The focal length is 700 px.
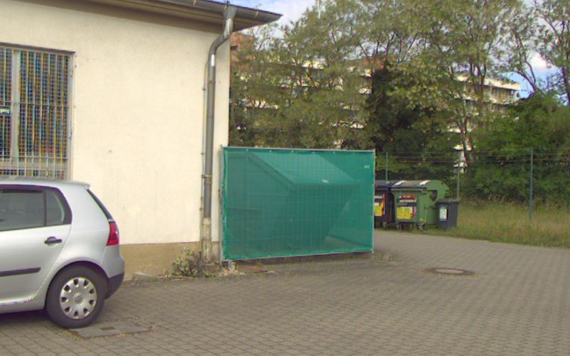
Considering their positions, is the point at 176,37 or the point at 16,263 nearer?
the point at 16,263

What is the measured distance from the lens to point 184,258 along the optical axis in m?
10.5

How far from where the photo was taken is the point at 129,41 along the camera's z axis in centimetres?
1046

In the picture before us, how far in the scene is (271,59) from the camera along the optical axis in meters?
48.6

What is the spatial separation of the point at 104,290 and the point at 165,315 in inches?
32.4

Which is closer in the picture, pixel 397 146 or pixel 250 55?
pixel 397 146

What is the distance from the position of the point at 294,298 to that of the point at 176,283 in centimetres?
169

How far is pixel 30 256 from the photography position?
21.4 ft

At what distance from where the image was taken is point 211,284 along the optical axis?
9710 mm

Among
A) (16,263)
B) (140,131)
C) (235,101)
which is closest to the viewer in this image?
(16,263)

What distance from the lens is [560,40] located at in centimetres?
3667

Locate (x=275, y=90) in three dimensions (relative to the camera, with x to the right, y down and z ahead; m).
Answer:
(-0.79, -5.75, 48.69)

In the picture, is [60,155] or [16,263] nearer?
[16,263]

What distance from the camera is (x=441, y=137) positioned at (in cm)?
4405

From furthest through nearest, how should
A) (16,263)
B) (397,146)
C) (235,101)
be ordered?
(235,101) > (397,146) > (16,263)

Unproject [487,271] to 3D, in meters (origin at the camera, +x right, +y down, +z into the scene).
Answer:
(3.24, 1.49, 12.16)

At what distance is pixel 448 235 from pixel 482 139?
69.9 feet

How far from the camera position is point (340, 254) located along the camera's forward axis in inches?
535

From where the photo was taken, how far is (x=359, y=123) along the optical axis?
141 ft

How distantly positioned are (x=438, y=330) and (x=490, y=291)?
2698 millimetres

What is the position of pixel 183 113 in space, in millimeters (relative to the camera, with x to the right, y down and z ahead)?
(-1641, -999, 11162)

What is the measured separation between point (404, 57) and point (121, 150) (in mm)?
30132

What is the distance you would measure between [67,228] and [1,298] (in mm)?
958
